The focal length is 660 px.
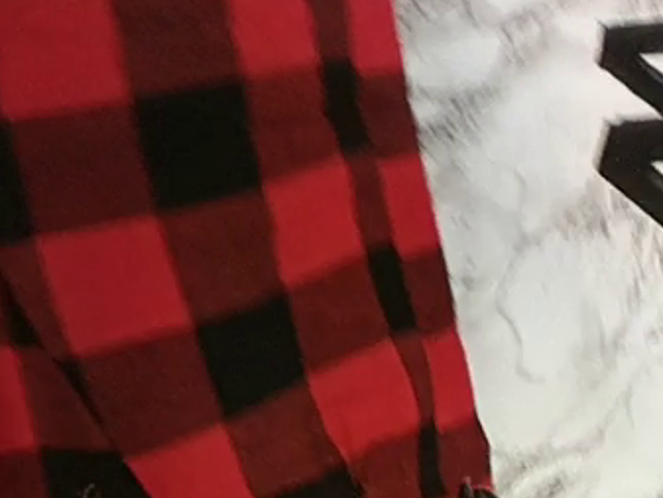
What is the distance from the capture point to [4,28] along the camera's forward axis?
17.0 cm

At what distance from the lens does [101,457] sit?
20.8 cm

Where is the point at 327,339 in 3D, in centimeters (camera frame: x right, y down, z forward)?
(-0.1, 3.4, 24.6)

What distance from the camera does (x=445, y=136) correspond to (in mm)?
293

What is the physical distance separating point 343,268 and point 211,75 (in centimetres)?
8.8

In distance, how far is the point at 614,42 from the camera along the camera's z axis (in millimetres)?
198

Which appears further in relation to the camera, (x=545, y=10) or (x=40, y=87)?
(x=545, y=10)

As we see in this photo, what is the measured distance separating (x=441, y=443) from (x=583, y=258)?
0.432 ft

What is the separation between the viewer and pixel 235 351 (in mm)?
224

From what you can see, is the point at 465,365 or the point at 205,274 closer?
the point at 205,274

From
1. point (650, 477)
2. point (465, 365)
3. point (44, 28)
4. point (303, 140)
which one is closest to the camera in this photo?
point (44, 28)

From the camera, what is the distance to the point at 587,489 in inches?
13.64

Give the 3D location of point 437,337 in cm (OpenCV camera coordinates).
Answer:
(4.5, 3.8, 28.0)

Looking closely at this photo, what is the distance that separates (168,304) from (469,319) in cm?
14.7

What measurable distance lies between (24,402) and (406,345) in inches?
5.82

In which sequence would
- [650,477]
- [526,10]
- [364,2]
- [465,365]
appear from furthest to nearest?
[650,477] > [526,10] > [465,365] > [364,2]

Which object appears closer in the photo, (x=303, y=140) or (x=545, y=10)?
(x=303, y=140)

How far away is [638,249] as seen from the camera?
366 millimetres

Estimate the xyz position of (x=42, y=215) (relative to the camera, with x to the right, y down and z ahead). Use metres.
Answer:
(-0.088, -0.009, 0.189)

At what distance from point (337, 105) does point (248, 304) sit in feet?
0.27

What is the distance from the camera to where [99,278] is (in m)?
0.20

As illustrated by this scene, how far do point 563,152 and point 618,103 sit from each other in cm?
6.3

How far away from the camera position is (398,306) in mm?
266
